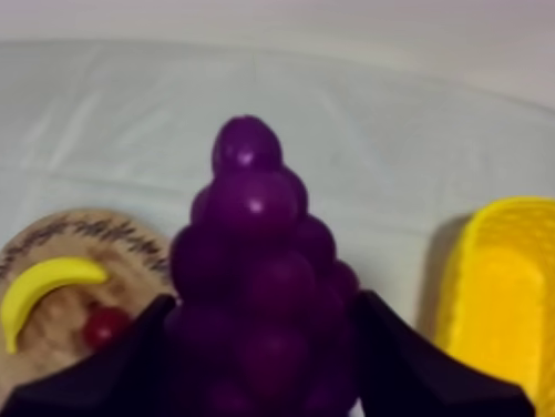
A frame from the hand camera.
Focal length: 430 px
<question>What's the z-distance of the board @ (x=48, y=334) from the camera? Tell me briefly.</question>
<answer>Close to 39.5 cm.</answer>
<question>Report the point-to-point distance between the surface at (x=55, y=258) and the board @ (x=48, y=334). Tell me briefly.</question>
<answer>It comes to 8.2 cm.</answer>
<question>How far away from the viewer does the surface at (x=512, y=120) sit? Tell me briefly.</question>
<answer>Depth: 45.5 cm.</answer>
